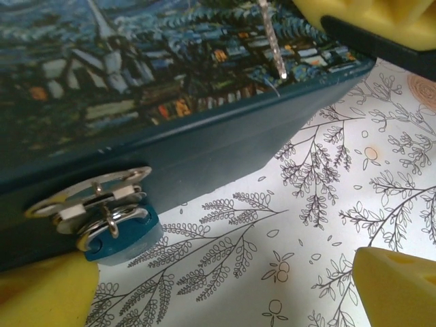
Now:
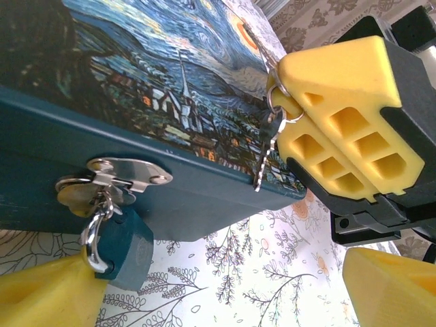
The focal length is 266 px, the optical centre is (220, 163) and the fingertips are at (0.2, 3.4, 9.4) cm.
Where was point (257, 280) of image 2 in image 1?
[362, 197]
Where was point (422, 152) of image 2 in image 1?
out of view
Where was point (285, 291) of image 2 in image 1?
[410, 207]
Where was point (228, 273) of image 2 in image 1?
[315, 193]
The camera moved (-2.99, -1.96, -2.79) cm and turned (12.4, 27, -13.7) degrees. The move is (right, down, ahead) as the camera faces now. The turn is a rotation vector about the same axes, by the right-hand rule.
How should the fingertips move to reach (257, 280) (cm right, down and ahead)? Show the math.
In image 1: (362, 197)
Lens distortion: small
Corrected for the turn = (362, 197) rotated by (-12.4, -27, 13.7) degrees = (212, 268)
Disparity in x = 212 - 257 = -45 px
Pixels from centre = 212 - 220 = -8 px
Depth = (focal length · move right - pixels from centre · move ahead) / disparity = (266 · (-2.99) - (-8) · (-2.79)) / (-45) = (-795.34 - 22.32) / (-45) = -817.66 / (-45) = 18.2 cm
Right of the camera = (x - centre x) · depth / focal length = (257 - 220) · 18.2 / 266 = 2.5 cm
Down from the camera = (y - centre y) · depth / focal length = (280 - 163) · 18.2 / 266 = 8.0 cm
From the fingertips = (right, down, depth) - fingertips = (2.5, 8.0, 18.2) - (0.2, 3.4, 9.4) = (2.3, 4.6, 8.8) cm
Would closing now pinch that exact spot? no
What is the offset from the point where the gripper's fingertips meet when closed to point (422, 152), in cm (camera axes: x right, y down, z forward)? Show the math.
In image 1: out of view, so can't triangulate
Depth by eye ≈ 8.4 cm
Right of the camera = (x - centre x) · depth / focal length = (422 - 220) · 8.4 / 266 = 6.4 cm
Down from the camera = (y - centre y) · depth / focal length = (152 - 163) · 8.4 / 266 = -0.3 cm
From the fingertips = (right, down, depth) - fingertips = (6.4, -0.3, 8.4) - (0.2, 3.4, 9.4) = (6.2, -3.7, -1.0) cm
Would closing now pinch that exact spot? no
